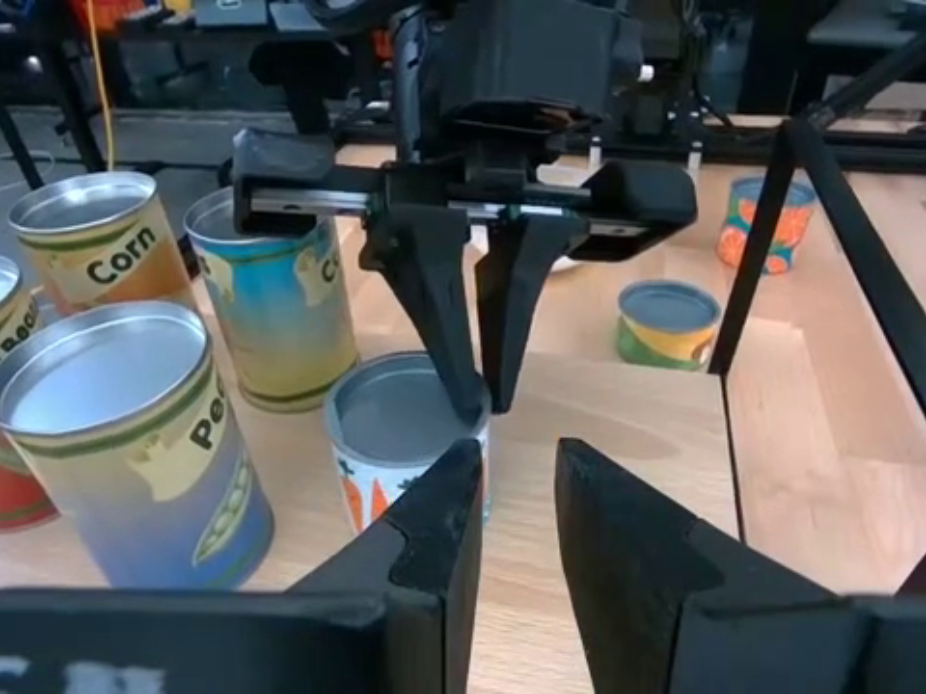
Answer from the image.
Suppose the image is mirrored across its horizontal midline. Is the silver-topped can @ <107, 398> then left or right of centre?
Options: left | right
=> left
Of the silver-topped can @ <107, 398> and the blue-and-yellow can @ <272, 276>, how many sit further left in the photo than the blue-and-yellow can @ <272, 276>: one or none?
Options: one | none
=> one
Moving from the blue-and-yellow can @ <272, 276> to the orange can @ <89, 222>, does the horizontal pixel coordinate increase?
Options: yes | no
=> no
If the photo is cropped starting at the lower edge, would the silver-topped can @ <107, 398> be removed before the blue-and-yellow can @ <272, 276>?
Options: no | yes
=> yes
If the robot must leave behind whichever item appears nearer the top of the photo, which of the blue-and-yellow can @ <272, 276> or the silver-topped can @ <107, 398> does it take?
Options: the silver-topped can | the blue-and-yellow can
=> the silver-topped can
